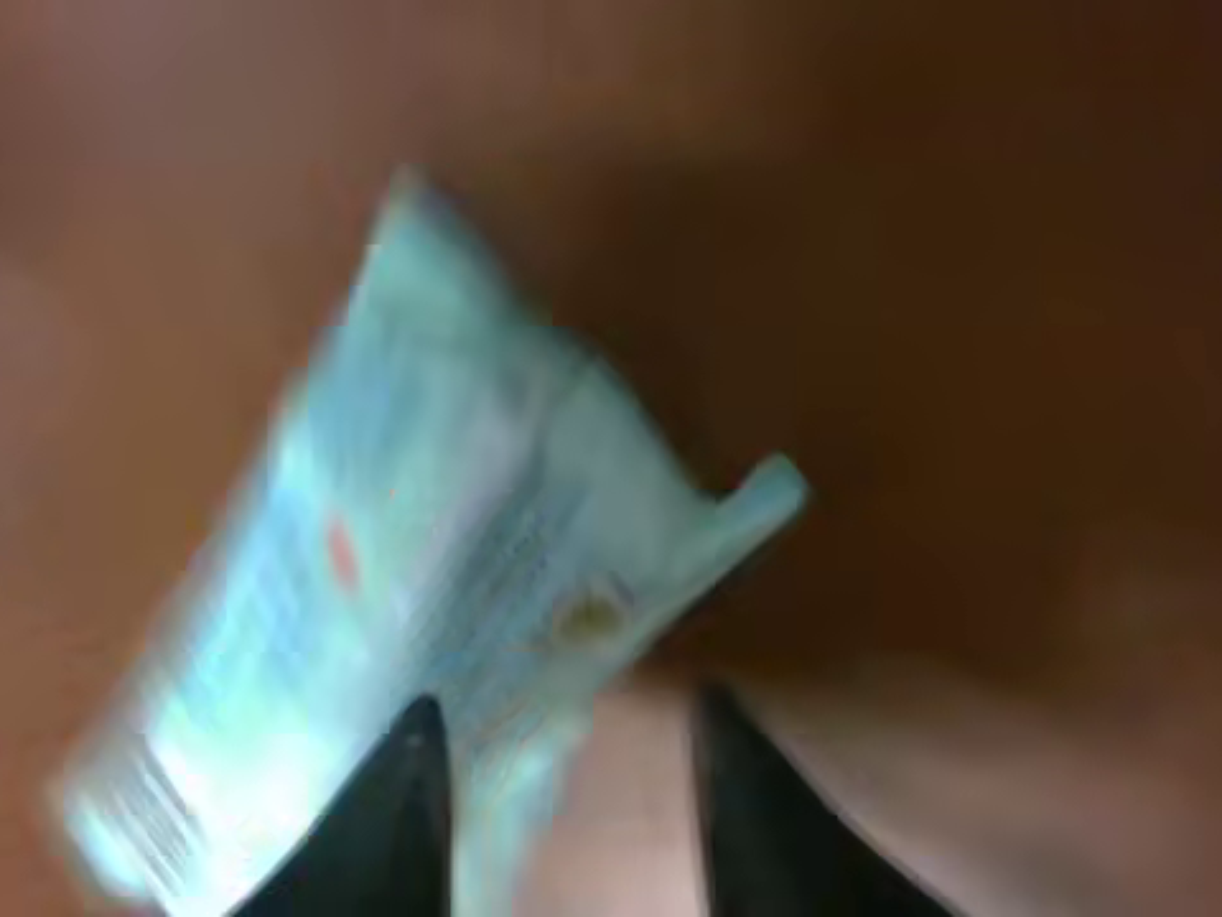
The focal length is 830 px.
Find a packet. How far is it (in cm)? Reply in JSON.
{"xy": [426, 533], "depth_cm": 13.5}
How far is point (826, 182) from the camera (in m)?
0.124
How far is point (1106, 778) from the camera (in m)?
0.114
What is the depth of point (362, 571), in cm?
13.8
